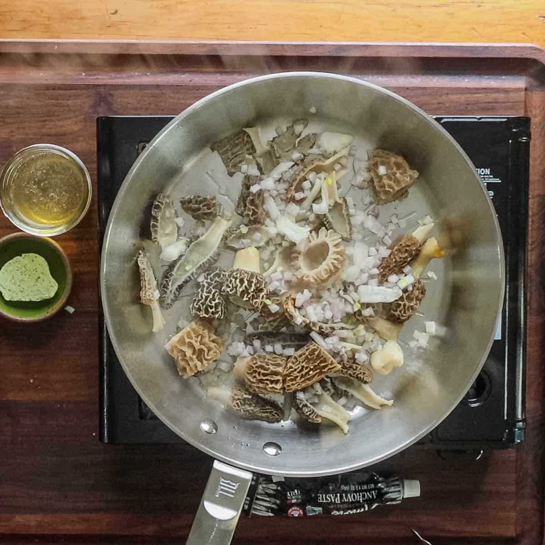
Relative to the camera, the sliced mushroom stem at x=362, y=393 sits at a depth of 753 mm.
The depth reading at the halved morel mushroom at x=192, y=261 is 751 mm.
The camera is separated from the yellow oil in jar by 770 mm.
